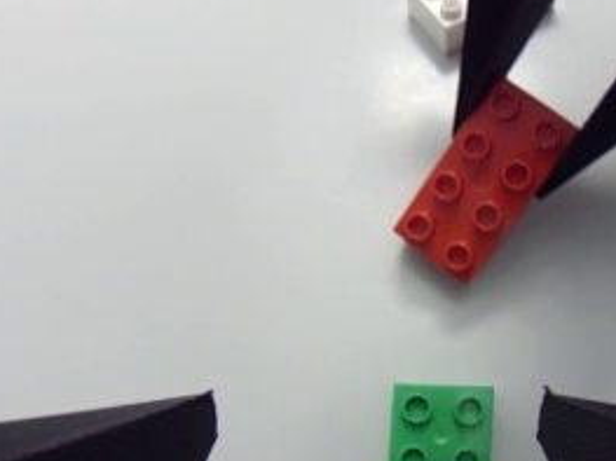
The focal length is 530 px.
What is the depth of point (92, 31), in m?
0.246
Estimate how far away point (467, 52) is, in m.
0.149
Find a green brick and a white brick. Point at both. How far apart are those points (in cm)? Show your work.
Green brick: at (441, 434), depth ≈ 15.5 cm
White brick: at (439, 1), depth ≈ 20.5 cm
Offset in the image plane ≈ 16.4 cm
Depth offset = 20.5 - 15.5 = 5.0 cm
Straight-line distance = √(offset in the image plane² + depth offset²) = √(16.4² + 5.0²) = 17.1 cm
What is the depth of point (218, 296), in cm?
19.6
